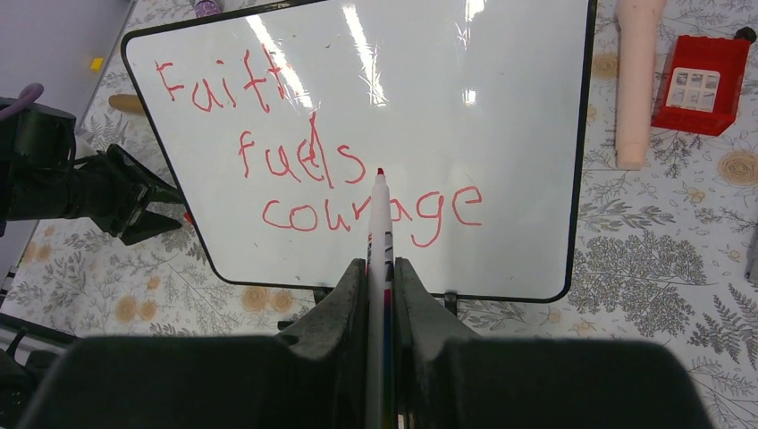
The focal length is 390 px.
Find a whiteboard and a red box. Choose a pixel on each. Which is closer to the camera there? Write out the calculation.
Whiteboard: at (425, 88), depth: about 31.4 cm
Red box: at (709, 55), depth: about 42.1 cm
Comparison: 31.4 < 42.1
Answer: whiteboard
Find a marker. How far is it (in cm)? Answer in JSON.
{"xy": [380, 402], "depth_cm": 9.4}
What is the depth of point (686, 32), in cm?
45.1
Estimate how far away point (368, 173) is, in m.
0.367
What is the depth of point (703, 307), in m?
0.368
